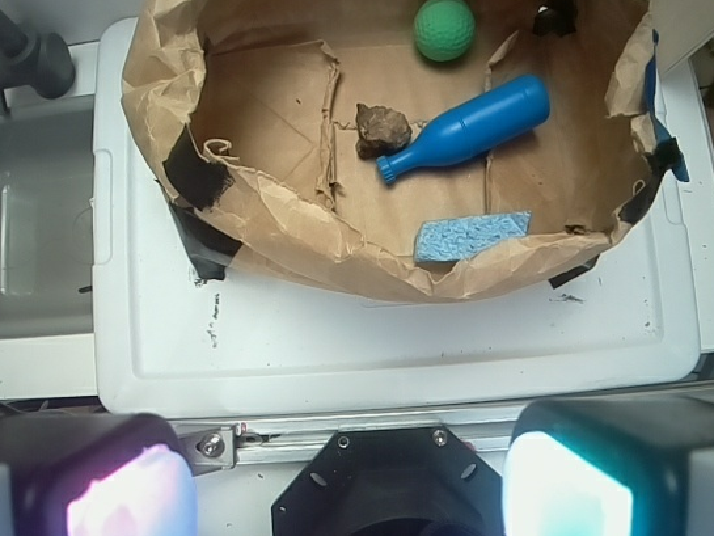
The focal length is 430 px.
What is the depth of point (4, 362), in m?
0.311
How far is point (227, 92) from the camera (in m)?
0.302
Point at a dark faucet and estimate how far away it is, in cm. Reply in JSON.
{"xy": [8, 53], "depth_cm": 28.5}
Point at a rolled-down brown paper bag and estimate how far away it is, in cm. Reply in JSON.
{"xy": [160, 85], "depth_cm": 20.4}
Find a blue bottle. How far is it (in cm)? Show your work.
Pixel: (467, 127)
Edge pixels: (379, 173), (548, 93)
Span in the image = sqrt((548 - 379)^2 + (173 - 93)^2) = 187 px
True span: about 11.3 cm
Depth = focal length * true span / span in the image = 430 * 11.3 / 187 = 26.0 cm
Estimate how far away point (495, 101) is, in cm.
25.9
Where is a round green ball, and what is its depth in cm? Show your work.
Pixel: (443, 29)
Edge pixels: (413, 28), (474, 28)
Span in the image = 474 - 413 = 61 px
True span: about 4.0 cm
Depth = focal length * true span / span in the image = 430 * 4.0 / 61 = 28.2 cm
